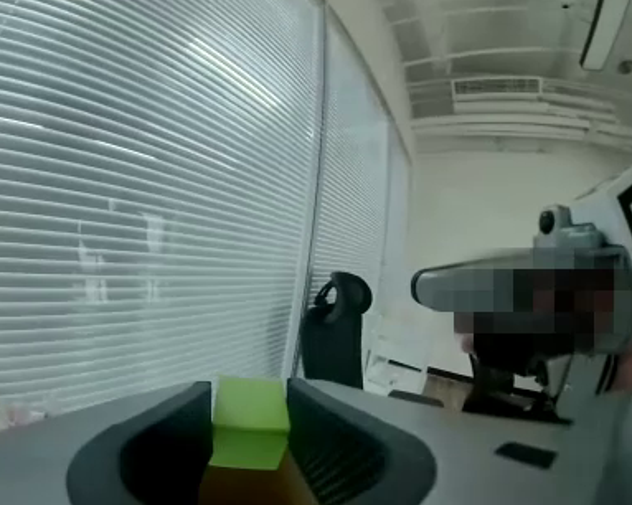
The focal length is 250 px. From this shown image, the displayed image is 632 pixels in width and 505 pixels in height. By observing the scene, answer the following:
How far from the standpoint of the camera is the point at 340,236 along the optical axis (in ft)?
3.719

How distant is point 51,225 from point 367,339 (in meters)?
1.659

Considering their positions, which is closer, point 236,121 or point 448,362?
point 236,121

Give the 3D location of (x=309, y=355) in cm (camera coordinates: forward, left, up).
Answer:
(71.3, 1.1, -30.8)

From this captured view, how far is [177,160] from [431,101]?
132.38 inches

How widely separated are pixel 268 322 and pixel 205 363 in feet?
0.826

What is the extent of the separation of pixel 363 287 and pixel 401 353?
2.877 ft

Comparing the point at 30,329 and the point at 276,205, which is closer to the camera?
the point at 30,329

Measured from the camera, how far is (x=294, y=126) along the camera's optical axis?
2.522 ft

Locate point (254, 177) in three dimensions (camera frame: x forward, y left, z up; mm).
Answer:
(633, 156, 202)

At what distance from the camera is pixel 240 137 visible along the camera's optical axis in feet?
1.880

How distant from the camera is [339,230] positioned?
1.106 metres

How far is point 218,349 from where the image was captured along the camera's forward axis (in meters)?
0.566

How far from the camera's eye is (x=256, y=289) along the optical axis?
2.234 ft

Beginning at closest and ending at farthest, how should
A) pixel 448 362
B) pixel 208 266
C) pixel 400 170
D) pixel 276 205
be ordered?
pixel 208 266 < pixel 276 205 < pixel 400 170 < pixel 448 362

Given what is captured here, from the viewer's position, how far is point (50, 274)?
23.5 cm

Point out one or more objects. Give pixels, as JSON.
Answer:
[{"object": "green block", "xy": [253, 424]}]

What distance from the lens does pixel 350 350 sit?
951 mm
